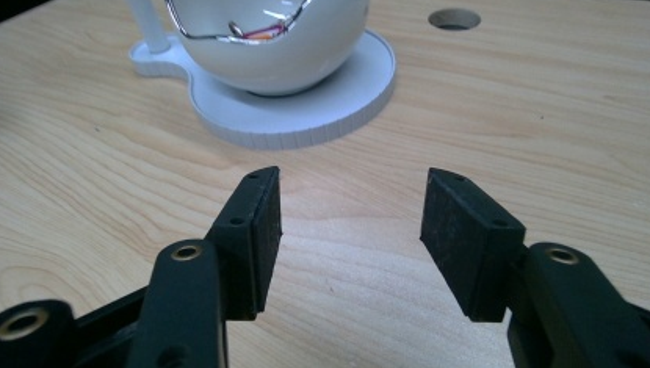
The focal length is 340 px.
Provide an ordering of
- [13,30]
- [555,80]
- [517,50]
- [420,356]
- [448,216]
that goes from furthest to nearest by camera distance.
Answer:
[13,30], [517,50], [555,80], [420,356], [448,216]

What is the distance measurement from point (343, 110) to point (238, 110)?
77 millimetres

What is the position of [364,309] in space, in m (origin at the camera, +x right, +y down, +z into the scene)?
(0.018, 0.059, 0.159)

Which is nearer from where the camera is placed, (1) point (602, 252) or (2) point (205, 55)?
(1) point (602, 252)

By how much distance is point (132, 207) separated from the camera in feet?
0.707

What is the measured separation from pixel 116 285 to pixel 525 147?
252 millimetres

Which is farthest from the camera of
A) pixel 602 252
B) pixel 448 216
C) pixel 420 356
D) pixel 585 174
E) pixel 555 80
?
pixel 555 80

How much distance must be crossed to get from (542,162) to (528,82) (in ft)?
0.281

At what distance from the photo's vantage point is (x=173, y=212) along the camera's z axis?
0.687 feet

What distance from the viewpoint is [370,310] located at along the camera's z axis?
0.159 m

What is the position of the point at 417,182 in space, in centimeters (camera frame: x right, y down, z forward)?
(5.6, -0.1, 20.5)

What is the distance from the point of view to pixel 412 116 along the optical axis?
0.244 metres

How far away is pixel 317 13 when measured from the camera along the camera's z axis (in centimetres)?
19.1

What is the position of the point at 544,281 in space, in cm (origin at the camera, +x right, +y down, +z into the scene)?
(3.9, 1.7, 6.1)

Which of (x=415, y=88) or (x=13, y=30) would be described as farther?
(x=13, y=30)

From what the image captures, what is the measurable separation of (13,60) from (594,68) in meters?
0.568

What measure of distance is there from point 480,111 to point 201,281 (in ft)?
0.764

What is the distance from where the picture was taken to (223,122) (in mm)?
241

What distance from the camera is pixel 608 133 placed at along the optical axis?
21.5 cm

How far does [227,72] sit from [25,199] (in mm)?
164

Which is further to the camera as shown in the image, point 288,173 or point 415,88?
point 415,88

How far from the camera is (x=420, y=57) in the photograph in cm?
29.4

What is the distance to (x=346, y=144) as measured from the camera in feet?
0.759
